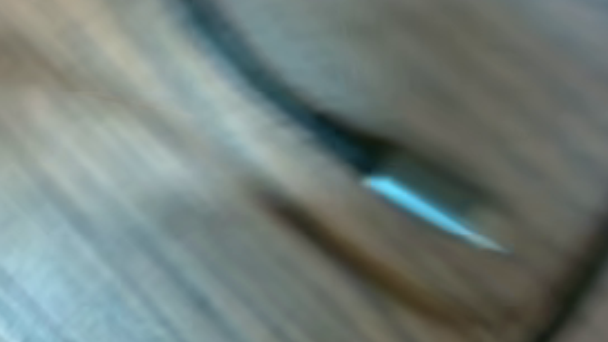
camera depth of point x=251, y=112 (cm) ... 15.8
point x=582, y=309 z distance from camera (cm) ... 15.7
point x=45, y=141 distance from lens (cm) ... 16.5
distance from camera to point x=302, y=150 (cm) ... 15.8
